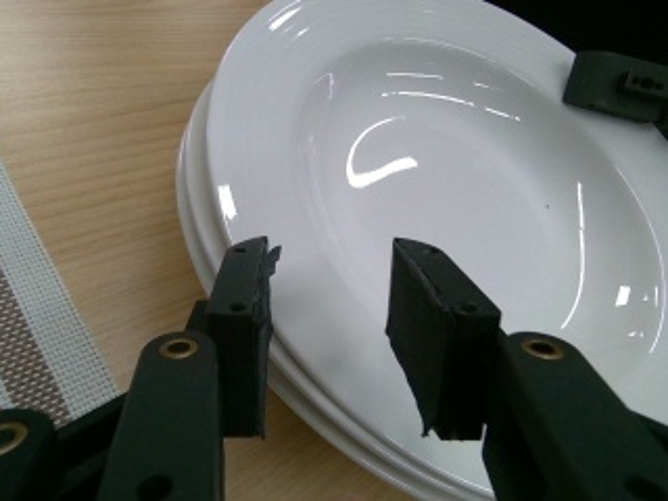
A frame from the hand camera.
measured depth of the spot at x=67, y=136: 177 millimeters
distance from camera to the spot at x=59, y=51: 204 millimeters
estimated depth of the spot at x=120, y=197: 171 millimeters
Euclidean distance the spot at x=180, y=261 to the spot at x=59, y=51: 129 millimeters
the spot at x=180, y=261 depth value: 167 millimeters
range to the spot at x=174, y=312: 154 millimeters
